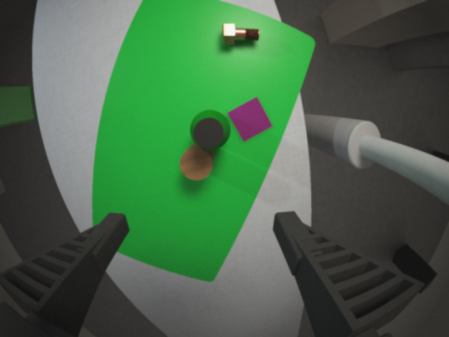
Aiming the tool tip at the bottle without moving forward requires 0.1 inches to the right and 1.2 inches up.
In the photo, the cylinder is found to the left of the gripper.
In the left-right direction, the bolt is displaced from the claw by 1.5 inches to the right.
Measured left/right from the fingertips, the spot at pixel (x=285, y=266) sits 6.3 inches to the right.
The side-to-side move that centers the gripper on the tile is 2.3 inches to the right.
